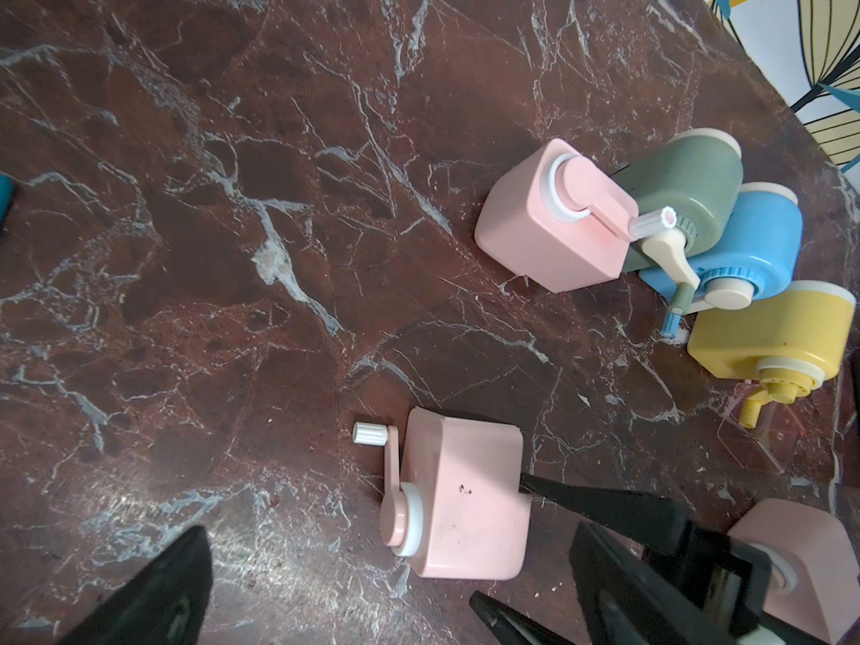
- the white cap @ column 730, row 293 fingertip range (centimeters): 29.7
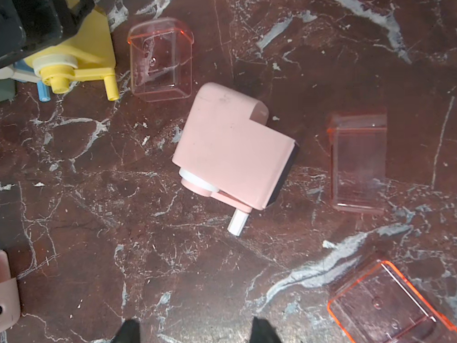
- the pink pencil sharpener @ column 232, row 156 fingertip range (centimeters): 12.9
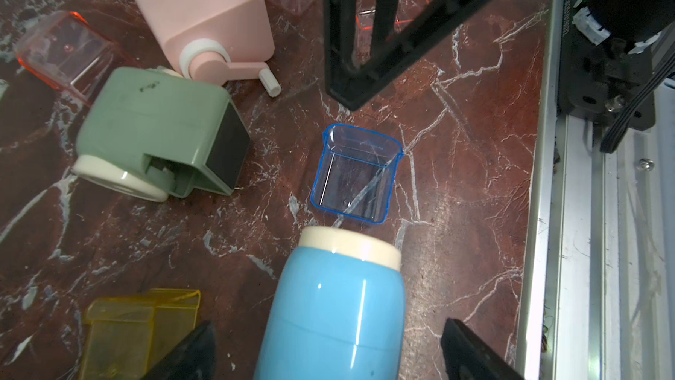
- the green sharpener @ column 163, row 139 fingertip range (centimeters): 12.4
